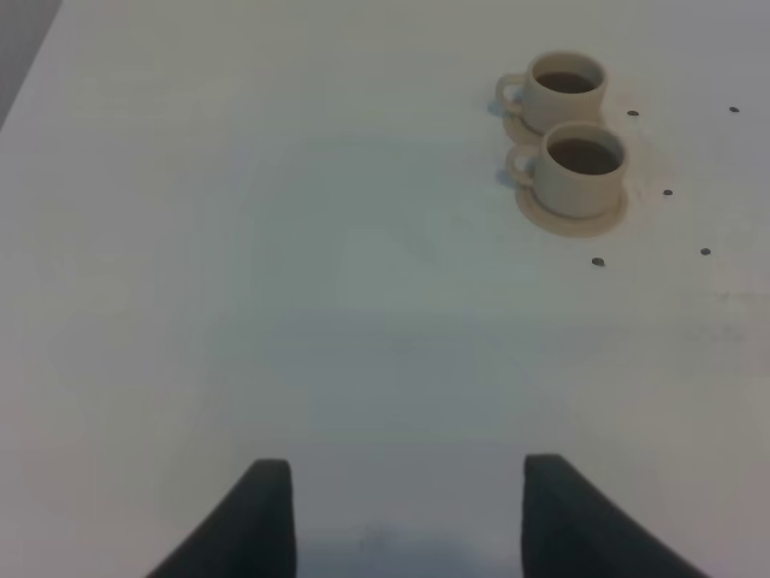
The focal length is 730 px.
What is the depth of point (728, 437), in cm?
32.8
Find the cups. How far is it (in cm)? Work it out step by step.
Pixel: (564, 87)
Edges: (501, 103), (607, 80)
Apparent size = √((607 − 501)² + (103 − 80)²) = 108 px
Real size ≈ 6.3 cm
Depth = focal length × real size ÷ apparent size = 730 × 6.3 ÷ 108 = 42.6 cm
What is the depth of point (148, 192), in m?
0.41
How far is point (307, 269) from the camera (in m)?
0.38
